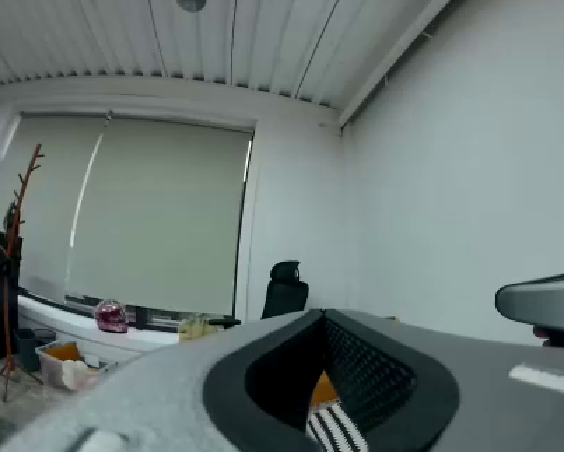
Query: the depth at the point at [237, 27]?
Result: 1.41 meters
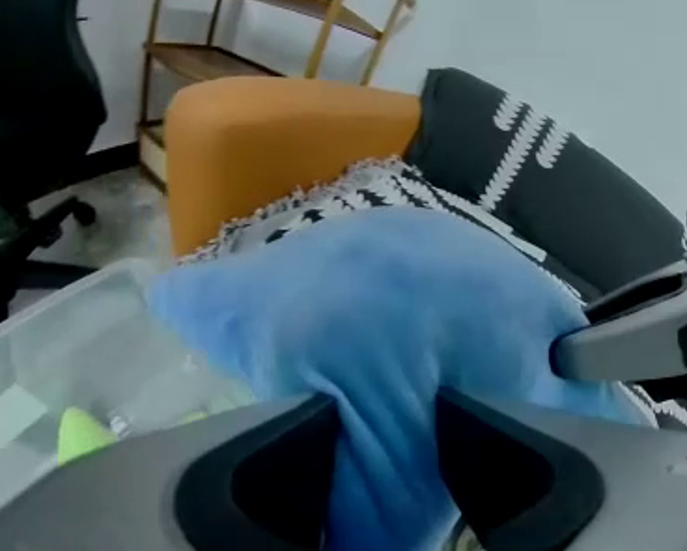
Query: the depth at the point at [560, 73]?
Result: 0.44 meters
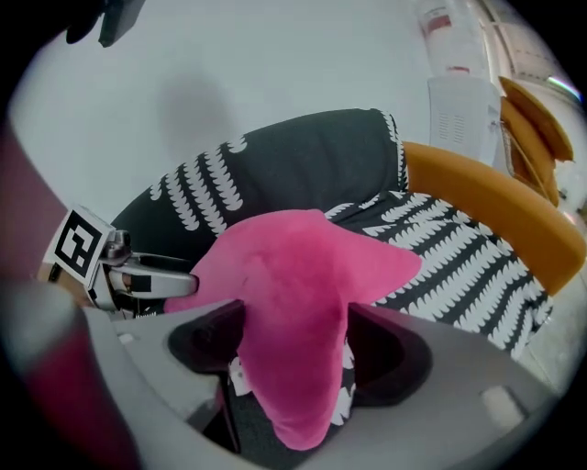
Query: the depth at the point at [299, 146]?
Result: 0.30 meters
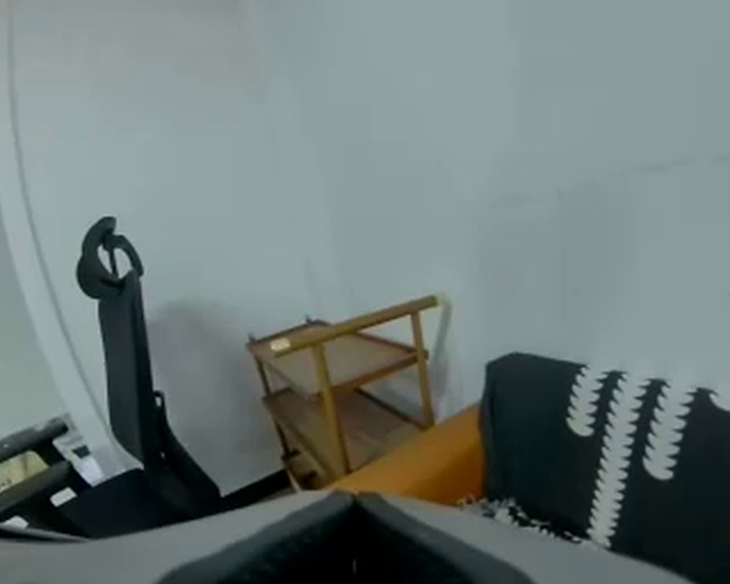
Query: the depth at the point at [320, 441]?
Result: 0.88 meters
